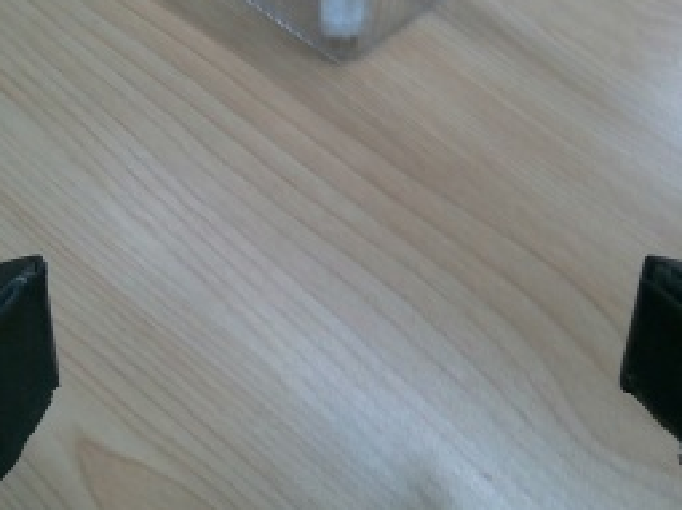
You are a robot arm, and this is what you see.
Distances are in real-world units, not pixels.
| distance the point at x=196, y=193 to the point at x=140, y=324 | 4.9 centimeters |
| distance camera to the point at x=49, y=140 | 19.9 centimeters |
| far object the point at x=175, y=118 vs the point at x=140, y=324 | The point at x=175, y=118 |
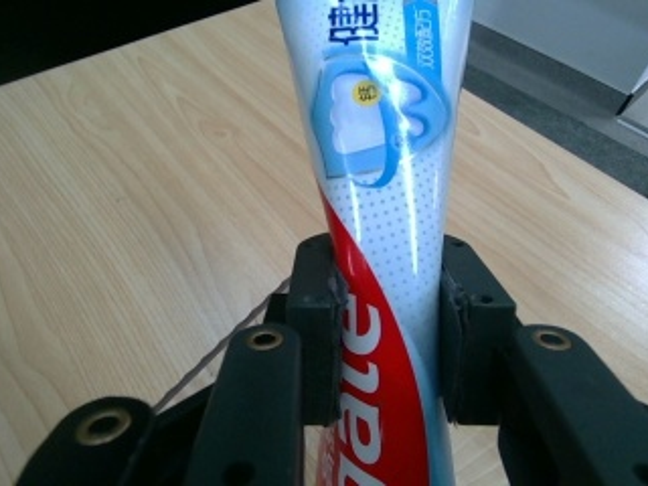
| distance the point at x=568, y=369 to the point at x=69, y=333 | 25.2 centimeters |
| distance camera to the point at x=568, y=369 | 6.0 centimeters |
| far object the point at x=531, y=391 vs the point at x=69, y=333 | The point at x=69, y=333 |
